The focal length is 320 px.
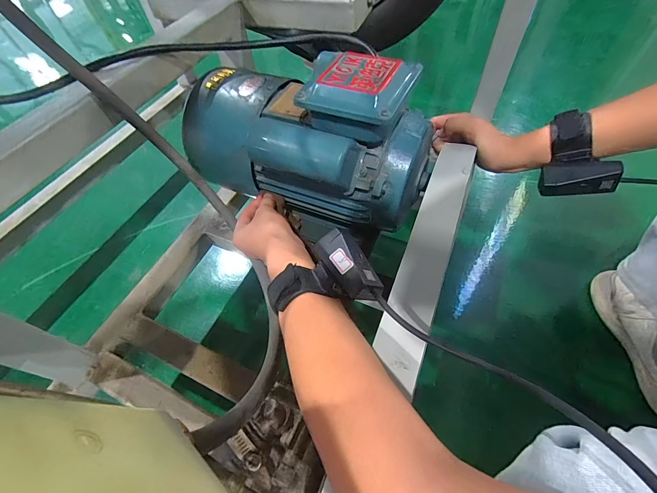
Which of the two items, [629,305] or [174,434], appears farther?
[629,305]

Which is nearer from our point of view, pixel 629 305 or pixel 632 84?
pixel 629 305

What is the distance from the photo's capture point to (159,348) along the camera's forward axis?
43.3cm

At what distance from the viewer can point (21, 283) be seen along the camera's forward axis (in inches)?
26.77

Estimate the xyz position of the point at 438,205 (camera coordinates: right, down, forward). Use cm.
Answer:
(11.5, -4.3, 33.0)

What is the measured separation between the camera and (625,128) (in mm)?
321

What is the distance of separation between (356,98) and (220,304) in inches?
18.84

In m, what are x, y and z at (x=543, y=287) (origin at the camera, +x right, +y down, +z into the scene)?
(0.418, 0.079, 0.617)

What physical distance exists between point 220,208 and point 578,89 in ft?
5.512

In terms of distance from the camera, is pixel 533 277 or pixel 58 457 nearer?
pixel 58 457

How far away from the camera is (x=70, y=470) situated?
0.087 m

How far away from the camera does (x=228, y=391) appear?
402mm

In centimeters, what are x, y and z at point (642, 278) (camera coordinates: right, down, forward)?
(46.2, 4.7, 46.7)

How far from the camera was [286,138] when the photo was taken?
1.082 feet

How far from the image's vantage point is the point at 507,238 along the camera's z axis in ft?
2.245

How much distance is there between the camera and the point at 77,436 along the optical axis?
0.099 meters

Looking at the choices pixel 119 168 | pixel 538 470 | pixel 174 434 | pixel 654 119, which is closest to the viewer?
pixel 174 434

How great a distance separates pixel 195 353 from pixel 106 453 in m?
0.356

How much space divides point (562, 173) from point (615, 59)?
1564 millimetres

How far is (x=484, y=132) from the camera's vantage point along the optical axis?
37.7cm

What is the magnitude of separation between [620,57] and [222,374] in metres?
1.924

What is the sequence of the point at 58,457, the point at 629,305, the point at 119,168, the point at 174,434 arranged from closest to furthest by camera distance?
the point at 58,457
the point at 174,434
the point at 629,305
the point at 119,168

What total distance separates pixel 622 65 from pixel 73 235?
6.909ft
